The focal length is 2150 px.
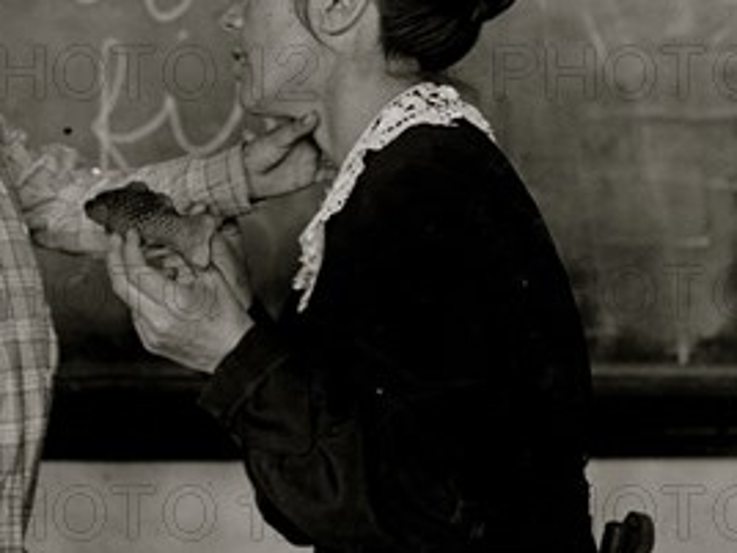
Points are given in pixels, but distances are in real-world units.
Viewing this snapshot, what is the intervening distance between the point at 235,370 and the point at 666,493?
1.92 m

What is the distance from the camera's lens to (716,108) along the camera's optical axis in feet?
13.1

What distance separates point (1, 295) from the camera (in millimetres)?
2658

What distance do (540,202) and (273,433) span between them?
1.89 m

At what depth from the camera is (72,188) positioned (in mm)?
3136

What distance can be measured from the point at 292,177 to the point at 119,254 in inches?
28.5

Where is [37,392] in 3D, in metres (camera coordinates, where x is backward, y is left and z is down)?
(-2.69, 0.42, 0.15)

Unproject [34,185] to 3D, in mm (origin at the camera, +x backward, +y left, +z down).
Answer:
(-3128, 490, -133)

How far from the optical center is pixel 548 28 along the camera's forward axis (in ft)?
13.0

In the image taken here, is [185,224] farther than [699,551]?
No

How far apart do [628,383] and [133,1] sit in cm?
114

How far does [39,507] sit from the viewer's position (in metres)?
3.89

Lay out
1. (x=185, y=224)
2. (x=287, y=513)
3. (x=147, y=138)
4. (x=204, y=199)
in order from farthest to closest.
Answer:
(x=147, y=138) > (x=204, y=199) > (x=185, y=224) > (x=287, y=513)

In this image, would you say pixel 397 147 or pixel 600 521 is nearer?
pixel 397 147

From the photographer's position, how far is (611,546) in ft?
7.29

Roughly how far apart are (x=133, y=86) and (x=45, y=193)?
0.82 meters

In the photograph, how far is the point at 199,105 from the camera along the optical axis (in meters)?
3.92

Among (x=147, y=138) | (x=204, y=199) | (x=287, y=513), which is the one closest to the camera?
(x=287, y=513)

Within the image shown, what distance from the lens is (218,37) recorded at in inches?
154

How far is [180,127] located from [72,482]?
2.22ft

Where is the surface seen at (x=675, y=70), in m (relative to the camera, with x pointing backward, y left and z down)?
(-4.00, -0.56, -0.38)

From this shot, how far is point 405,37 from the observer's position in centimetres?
261
